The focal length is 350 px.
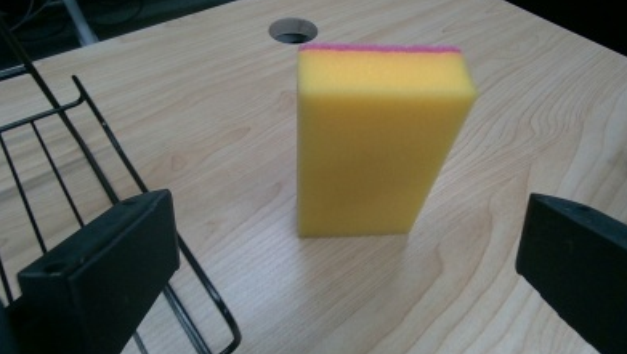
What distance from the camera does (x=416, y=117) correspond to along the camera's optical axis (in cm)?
13.9

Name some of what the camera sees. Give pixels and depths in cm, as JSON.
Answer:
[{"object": "sponge", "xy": [380, 143], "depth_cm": 14.9}]

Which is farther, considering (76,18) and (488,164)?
(76,18)

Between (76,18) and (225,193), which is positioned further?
(76,18)

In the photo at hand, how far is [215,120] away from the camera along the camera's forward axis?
0.268 metres

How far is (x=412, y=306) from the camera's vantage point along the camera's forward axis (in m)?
0.189

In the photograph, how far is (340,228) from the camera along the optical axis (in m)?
0.204

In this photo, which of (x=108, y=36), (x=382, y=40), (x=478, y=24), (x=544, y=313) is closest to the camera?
(x=544, y=313)

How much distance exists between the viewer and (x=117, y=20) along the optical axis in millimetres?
1502

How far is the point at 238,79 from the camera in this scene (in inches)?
11.83

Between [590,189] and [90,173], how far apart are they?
34.7 centimetres

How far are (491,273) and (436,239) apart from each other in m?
0.035

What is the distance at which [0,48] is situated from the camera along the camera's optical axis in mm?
1258

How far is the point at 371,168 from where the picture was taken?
0.162 metres

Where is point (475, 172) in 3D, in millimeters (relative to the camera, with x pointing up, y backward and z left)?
(3, -250, -116)

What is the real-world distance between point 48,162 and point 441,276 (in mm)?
266

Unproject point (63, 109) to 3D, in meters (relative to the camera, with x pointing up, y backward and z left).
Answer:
(0.043, -0.221, 0.161)

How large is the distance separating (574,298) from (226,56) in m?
0.311
